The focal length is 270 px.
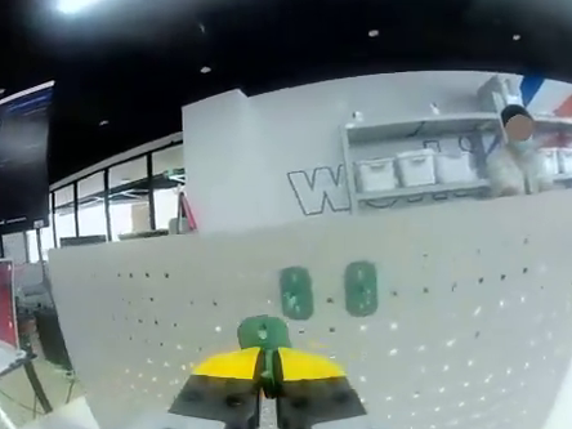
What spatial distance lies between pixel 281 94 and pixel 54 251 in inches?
112.03

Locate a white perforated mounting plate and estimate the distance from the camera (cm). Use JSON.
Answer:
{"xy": [467, 330], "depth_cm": 17.8}

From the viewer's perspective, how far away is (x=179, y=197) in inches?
103.83

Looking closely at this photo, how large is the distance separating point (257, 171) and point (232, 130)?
1.703 ft

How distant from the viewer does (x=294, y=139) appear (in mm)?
2744

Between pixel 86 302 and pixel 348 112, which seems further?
pixel 348 112

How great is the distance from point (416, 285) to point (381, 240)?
0.05 meters

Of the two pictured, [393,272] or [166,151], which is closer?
[393,272]

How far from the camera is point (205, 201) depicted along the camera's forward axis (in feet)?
9.03

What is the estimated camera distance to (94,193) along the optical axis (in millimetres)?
4156

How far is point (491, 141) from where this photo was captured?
83.66 inches

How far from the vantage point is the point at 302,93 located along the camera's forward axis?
2720mm

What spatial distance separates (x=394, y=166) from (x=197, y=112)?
214.5 centimetres

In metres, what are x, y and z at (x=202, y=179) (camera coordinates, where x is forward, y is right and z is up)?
(2.766, -0.870, 0.371)

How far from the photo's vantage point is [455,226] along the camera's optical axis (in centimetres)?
18.4

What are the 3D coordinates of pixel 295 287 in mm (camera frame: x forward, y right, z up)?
(212, 8, -58)

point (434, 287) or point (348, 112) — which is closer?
point (434, 287)

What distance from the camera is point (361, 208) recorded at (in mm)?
2195
